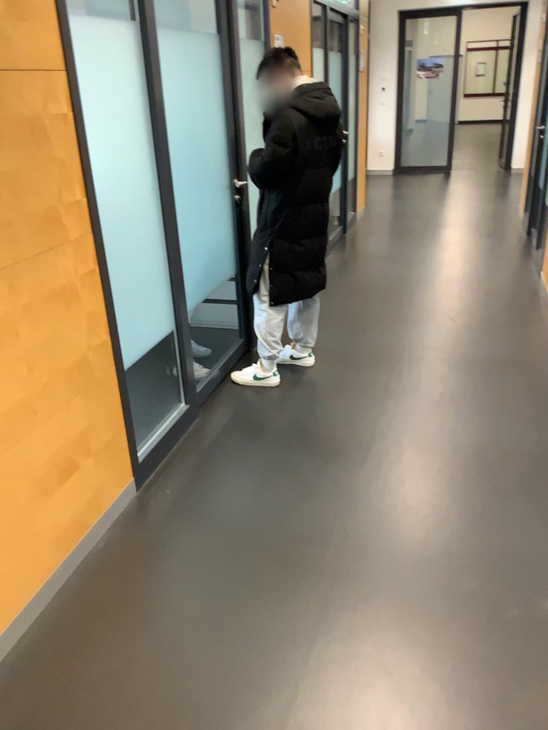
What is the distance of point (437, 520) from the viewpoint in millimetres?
2308

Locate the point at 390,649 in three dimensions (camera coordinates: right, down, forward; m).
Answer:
(0.33, 0.82, 1.80)

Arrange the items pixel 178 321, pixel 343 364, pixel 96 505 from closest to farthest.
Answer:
pixel 96 505 → pixel 178 321 → pixel 343 364

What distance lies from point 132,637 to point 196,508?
635 mm

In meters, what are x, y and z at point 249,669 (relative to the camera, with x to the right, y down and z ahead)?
(-0.07, 0.85, 1.75)

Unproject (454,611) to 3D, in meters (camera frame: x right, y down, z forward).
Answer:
(0.55, 0.75, 1.91)

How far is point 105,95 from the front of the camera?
2.19 m

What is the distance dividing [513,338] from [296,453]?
1.81m

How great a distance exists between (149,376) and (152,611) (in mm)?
1762

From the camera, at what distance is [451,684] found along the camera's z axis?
5.53ft

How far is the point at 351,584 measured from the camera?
6.65 ft

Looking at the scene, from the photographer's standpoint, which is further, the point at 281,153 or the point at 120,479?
the point at 281,153

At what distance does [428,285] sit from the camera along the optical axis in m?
4.84

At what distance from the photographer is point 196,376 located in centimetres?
338

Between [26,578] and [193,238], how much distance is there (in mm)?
2333

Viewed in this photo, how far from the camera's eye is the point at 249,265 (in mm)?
3413

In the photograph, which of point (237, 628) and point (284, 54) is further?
point (284, 54)

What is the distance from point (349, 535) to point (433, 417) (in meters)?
0.96

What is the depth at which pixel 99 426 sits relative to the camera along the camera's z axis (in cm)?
228

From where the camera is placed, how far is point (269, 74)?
309 centimetres

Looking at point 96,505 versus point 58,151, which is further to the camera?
point 96,505

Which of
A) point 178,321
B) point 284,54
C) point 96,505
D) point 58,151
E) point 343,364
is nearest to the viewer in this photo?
point 58,151

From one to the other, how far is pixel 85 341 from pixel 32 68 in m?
0.85
